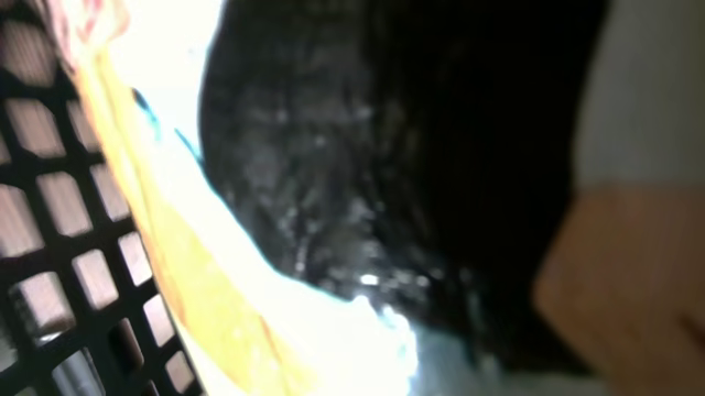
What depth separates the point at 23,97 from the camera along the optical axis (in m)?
0.144

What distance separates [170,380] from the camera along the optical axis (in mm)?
199

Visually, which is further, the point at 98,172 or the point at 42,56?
the point at 98,172

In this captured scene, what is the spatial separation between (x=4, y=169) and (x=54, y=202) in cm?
2.2

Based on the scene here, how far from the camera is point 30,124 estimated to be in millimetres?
146

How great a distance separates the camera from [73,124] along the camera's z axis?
165 millimetres

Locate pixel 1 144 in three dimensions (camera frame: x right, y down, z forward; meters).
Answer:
(-0.136, -0.021, 0.136)

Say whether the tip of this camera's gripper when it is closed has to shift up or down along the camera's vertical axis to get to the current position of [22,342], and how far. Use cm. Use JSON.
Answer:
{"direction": "down", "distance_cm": 2.1}

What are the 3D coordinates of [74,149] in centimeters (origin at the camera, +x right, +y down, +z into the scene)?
(-13.1, -2.3, 16.5)

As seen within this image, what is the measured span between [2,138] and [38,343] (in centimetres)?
8.1

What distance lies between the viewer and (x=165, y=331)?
202 millimetres

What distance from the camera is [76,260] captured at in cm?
15.8

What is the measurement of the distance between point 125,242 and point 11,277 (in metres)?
0.053

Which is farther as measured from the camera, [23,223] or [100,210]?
[100,210]

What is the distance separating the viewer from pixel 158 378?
0.624 ft

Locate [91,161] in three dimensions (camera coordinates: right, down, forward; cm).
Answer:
(-12.9, -1.8, 17.3)

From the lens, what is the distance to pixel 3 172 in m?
0.136

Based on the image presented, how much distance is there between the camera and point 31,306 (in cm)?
13.9

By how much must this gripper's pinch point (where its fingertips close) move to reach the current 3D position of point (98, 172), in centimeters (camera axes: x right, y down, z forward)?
(-12.7, -4.7, 8.1)

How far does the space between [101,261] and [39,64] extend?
0.297 ft

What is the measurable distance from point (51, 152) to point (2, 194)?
0.087ft

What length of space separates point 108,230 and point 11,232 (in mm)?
42

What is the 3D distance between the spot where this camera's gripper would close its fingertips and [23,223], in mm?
141
